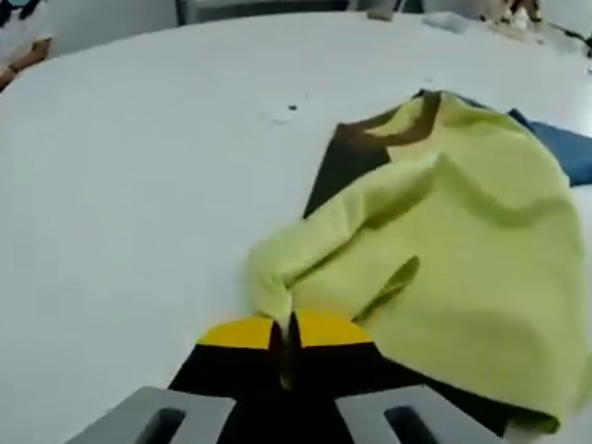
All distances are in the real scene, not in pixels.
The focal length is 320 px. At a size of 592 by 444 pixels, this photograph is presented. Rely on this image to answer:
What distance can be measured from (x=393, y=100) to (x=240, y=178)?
219 millimetres

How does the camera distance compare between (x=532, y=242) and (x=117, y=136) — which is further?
(x=117, y=136)

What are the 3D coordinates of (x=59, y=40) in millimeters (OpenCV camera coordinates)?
(-1681, -1200, 1521)

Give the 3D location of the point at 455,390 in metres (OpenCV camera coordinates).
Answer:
(0.067, 0.075, 0.111)

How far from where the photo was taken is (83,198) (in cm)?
21.2

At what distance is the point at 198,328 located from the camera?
0.492 ft

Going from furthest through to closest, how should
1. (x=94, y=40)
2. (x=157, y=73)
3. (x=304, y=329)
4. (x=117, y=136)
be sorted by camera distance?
(x=94, y=40) → (x=157, y=73) → (x=117, y=136) → (x=304, y=329)

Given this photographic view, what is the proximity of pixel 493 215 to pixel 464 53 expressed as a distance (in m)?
0.564

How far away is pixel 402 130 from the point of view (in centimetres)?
27.9

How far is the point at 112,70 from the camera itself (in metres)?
0.439

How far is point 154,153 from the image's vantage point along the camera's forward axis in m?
0.257

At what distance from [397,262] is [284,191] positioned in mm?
103

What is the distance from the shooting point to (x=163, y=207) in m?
0.210

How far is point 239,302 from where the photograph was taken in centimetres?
16.2

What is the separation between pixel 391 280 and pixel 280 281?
0.194 feet

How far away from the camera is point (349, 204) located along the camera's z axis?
6.18 inches

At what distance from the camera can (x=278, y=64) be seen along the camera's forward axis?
1.396 ft

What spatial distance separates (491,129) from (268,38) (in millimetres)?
463

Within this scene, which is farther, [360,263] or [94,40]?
[94,40]

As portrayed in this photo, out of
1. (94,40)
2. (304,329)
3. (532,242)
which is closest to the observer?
(304,329)

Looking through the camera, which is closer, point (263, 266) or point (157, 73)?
point (263, 266)

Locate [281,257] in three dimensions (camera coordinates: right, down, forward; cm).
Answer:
(-0.6, 1.5, 13.3)
